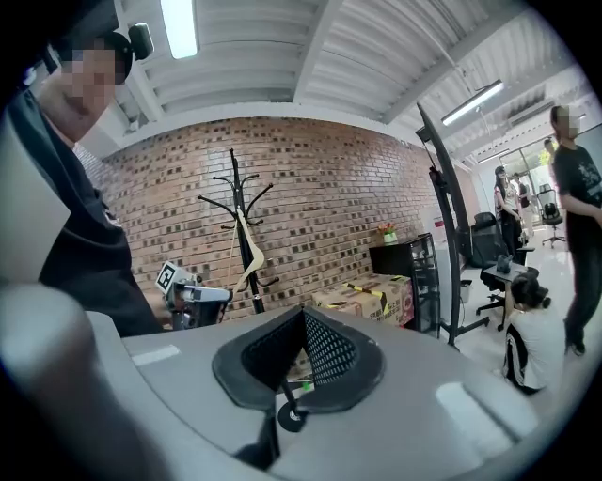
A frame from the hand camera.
Input: Pick the farther one: the spot at column 224, row 284 or the spot at column 417, row 210. Tell me briefly.
Output: The spot at column 417, row 210 is more distant.
Input: Kindly provide the distance between the spot at column 213, row 211 and the spot at column 259, row 128. Tell me briefly.
Output: The distance is about 863 millimeters.
Input: Distance of the spot at column 324, row 209 relative to the spot at column 179, row 211? Tell me briefly.
Output: 1108 millimeters
Input: How far is the spot at column 224, row 284 located from the spot at column 417, row 210? Tell me briefly.
Output: ~2177 millimeters
